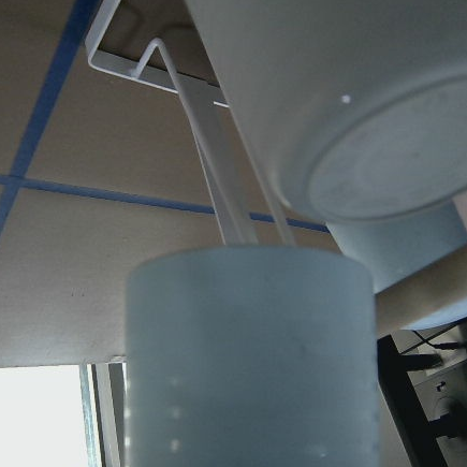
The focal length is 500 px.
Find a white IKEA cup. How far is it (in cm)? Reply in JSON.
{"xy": [250, 340], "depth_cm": 9.9}
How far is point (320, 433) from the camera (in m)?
0.098
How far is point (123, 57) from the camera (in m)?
0.263
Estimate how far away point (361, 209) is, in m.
0.112
